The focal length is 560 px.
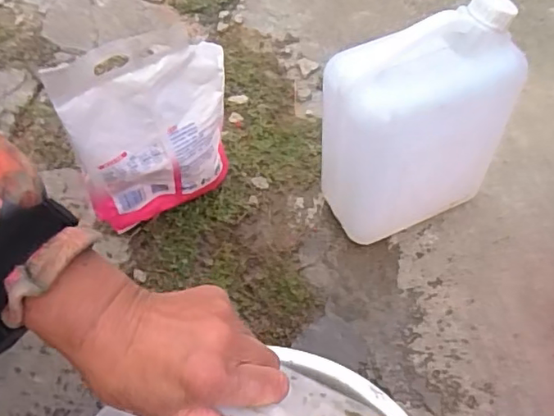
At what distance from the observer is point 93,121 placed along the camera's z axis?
54.5cm

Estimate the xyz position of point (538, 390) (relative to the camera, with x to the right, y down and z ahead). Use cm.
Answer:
(28.3, 19.8, 60.1)

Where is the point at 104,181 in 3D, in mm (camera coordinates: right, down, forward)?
(-179, -27, 594)

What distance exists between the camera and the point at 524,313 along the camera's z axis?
0.649 m

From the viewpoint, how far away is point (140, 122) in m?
0.579

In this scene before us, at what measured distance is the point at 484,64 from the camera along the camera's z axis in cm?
53.3

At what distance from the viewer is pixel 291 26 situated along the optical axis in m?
0.923

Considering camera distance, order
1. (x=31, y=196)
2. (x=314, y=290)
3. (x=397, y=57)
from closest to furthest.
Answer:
(x=31, y=196) < (x=397, y=57) < (x=314, y=290)

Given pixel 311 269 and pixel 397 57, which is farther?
pixel 311 269

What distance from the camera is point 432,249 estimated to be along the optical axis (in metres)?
0.704

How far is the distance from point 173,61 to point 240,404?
0.360 m

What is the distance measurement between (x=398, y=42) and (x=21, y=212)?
0.372 meters

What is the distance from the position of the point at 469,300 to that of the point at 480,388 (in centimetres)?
10.2

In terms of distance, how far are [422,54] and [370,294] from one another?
0.947 ft

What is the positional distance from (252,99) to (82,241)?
55.0cm

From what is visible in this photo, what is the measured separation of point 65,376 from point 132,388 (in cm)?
35.1

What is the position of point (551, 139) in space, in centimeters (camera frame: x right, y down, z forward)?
(39.1, -9.8, 78.9)

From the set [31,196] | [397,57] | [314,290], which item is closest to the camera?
[31,196]

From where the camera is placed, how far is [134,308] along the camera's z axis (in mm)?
329

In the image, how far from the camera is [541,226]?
0.714m

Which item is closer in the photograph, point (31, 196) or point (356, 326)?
point (31, 196)

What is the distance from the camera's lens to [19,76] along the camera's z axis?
83.9cm

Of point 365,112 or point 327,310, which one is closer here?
point 365,112
